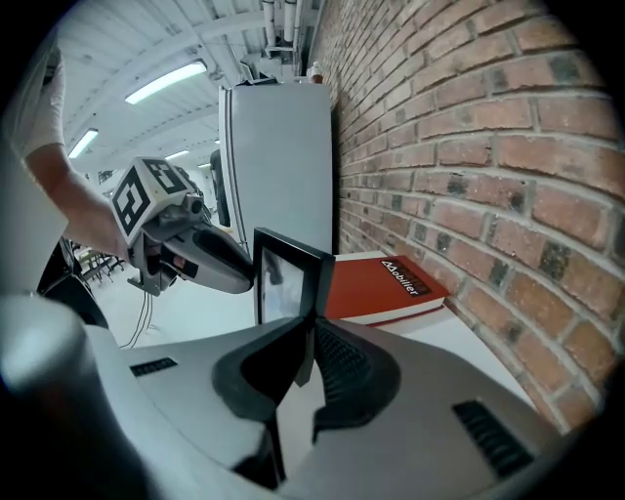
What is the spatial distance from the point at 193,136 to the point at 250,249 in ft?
16.60

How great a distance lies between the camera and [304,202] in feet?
2.46

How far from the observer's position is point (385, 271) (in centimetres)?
30.0

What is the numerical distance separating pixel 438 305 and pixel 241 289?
1.105 ft

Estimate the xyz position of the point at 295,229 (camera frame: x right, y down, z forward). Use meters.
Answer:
(-0.098, -0.098, 0.798)

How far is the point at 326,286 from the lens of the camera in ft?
0.35

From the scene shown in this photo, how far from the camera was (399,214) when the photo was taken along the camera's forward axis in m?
0.37

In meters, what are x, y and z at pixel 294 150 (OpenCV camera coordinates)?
(-0.092, -0.469, 0.643)

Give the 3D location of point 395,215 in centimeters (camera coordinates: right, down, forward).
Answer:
(23.6, -9.1, 38.9)

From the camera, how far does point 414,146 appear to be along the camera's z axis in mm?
267

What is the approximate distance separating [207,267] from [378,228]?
0.49 metres

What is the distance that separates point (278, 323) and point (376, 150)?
21.74 inches

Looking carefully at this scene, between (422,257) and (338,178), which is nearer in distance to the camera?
(422,257)

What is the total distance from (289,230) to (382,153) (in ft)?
1.87

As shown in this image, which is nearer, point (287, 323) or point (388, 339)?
point (388, 339)

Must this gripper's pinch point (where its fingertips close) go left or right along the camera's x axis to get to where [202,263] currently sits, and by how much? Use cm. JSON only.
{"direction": "left", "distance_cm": 10.3}

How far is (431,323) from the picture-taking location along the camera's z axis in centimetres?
20.1

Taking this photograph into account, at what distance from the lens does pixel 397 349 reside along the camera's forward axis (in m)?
0.06

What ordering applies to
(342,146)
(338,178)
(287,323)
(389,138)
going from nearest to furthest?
(287,323) < (389,138) < (342,146) < (338,178)

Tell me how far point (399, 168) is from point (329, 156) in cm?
45.0

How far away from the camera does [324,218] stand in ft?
2.63

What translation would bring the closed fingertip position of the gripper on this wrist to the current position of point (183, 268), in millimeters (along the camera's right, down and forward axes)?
(-127, -31, 16)

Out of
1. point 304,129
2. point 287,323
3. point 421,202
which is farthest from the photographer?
point 304,129

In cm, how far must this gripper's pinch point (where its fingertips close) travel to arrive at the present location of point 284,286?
3.3

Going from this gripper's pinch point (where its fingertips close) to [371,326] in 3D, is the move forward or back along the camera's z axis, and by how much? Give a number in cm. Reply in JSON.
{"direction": "forward", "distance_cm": 11.0}

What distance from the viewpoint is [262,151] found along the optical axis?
61.8 centimetres
